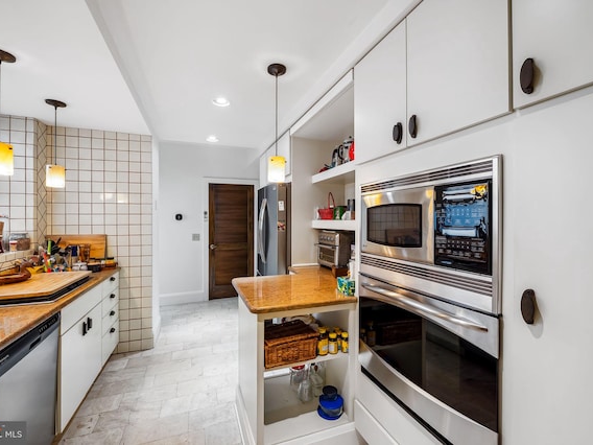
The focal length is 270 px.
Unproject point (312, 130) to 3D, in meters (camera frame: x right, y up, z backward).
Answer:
(0.14, 0.82, -2.40)

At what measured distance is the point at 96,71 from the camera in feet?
5.39

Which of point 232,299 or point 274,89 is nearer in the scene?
point 274,89

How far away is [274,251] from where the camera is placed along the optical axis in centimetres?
276

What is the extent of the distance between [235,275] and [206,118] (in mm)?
2865

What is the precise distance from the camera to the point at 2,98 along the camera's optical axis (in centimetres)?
194

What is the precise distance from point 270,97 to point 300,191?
0.86 meters

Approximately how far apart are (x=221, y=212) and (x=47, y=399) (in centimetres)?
339

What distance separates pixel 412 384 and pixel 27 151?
3.37 m

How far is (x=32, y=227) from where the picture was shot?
233 cm

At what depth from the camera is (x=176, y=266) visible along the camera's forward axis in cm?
438

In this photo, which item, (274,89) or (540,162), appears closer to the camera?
(540,162)

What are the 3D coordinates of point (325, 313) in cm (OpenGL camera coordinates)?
(21, -68, -201)

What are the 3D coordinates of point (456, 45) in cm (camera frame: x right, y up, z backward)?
(58, 64, -99)

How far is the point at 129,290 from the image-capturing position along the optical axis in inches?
112

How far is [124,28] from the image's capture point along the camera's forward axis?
140 cm

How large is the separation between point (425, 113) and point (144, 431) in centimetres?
246

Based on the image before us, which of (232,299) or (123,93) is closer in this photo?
(123,93)

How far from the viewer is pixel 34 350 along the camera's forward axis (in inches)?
52.4

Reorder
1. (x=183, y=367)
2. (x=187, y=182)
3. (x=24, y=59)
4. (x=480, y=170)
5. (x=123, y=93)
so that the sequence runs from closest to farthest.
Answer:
(x=480, y=170) < (x=24, y=59) < (x=123, y=93) < (x=183, y=367) < (x=187, y=182)

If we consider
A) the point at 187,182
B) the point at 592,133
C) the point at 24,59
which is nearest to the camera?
the point at 592,133

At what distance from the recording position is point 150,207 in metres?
2.90

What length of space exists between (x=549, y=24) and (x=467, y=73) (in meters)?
0.23
